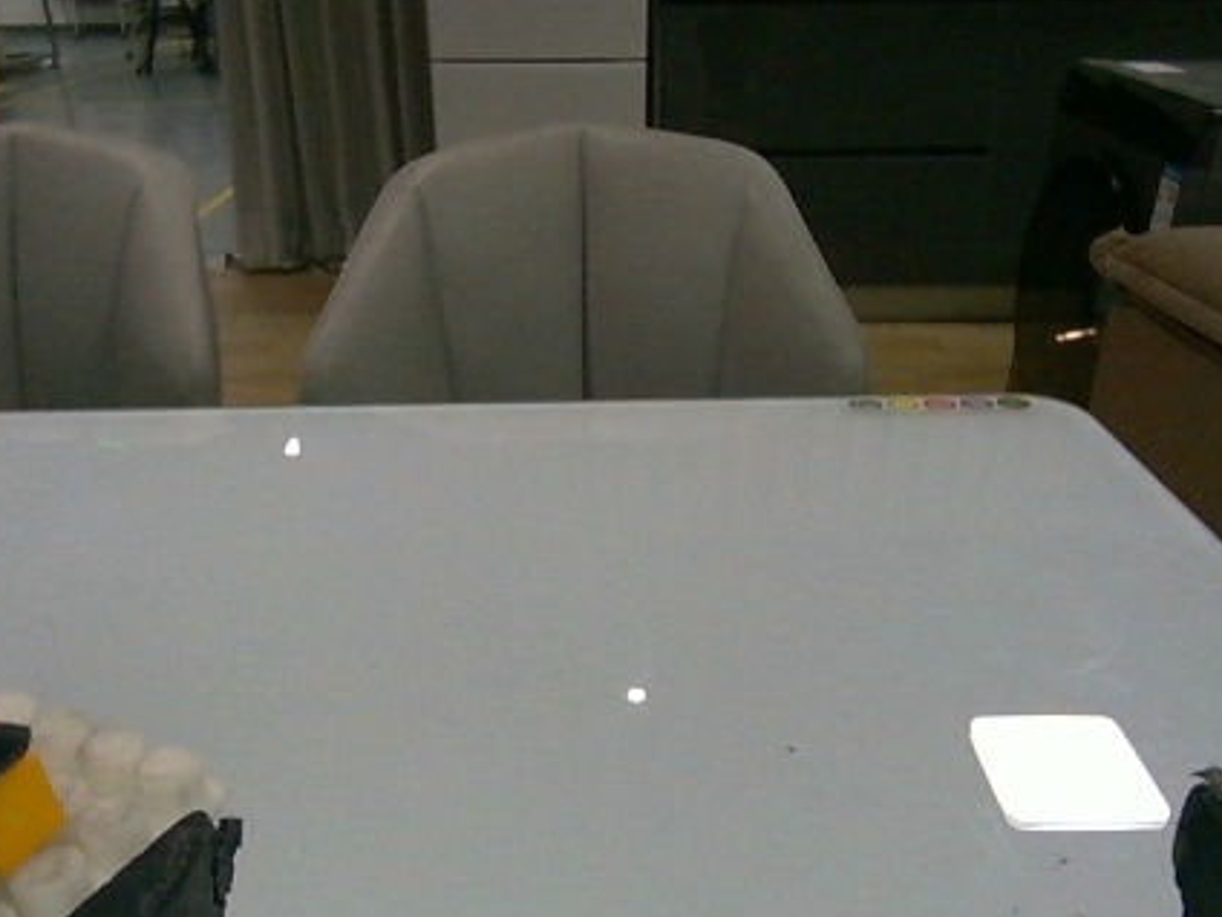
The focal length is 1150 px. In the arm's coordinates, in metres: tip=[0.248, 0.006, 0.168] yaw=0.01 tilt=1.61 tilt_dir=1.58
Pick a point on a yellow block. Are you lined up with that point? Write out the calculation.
Yellow block: at (12, 820)
Where the gripper would land if lowered vertically: below the image
Error right in the image: about -0.217 m
Error up in the image: about 0.248 m
Image right, in the arm's axes = (cos(yaw), sin(yaw)) = (cos(0.01), sin(0.01)) = (1.000, 0.010)
Image up, in the arm's axes = (-sin(yaw), cos(yaw)) = (-0.010, 1.000)
Move = error right * image right + error up * image up = -0.217 * (1.000, 0.010) + 0.248 * (-0.010, 1.000) = (-0.219, 0.246) m
Goal = tip + move = (0.248, 0.006) + (-0.219, 0.246) = (0.029, 0.252) m
Length of the move = sqrt((-0.219)^2 + 0.246^2) = 0.329 m
Lined up (within 0.02 m)? 0.329 >= 0.02, so no
